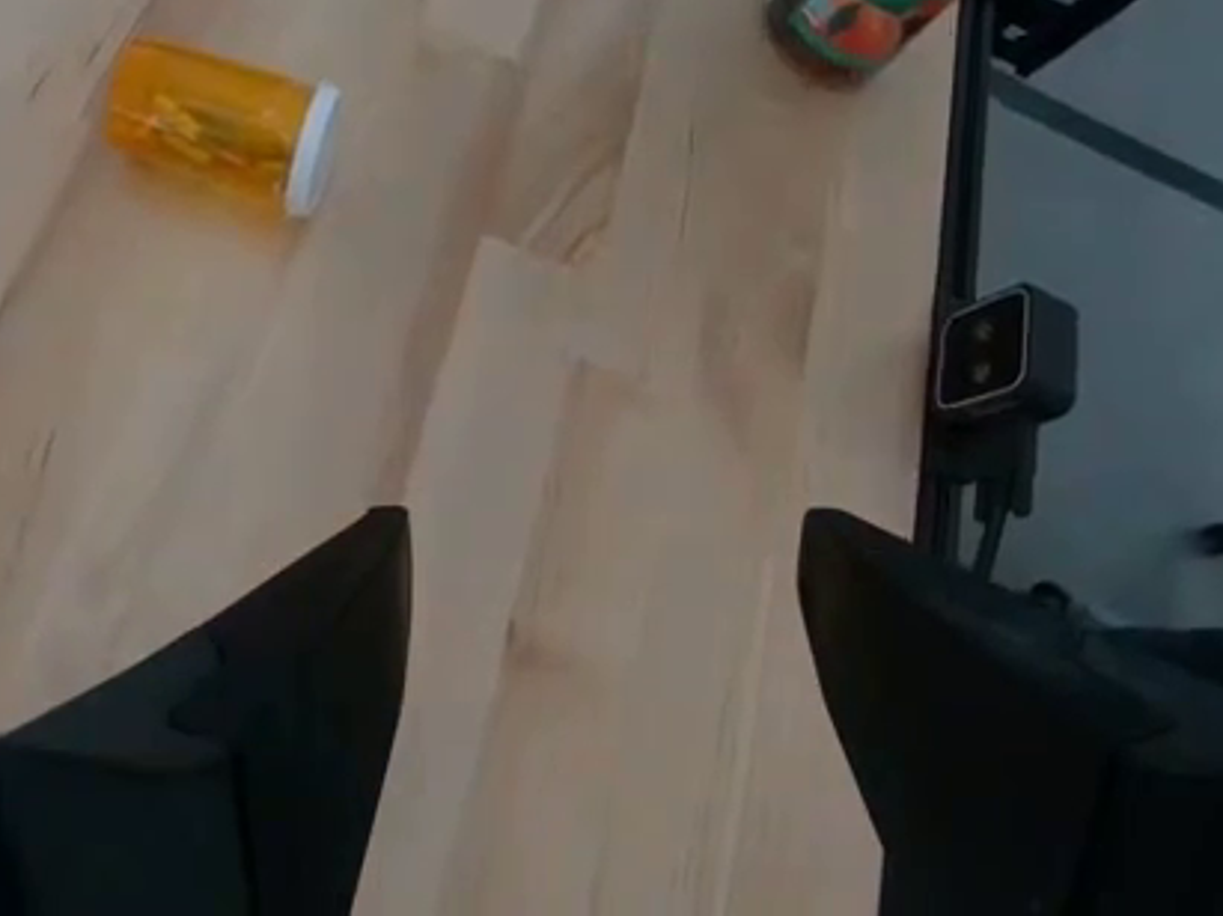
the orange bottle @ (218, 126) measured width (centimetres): 4.2
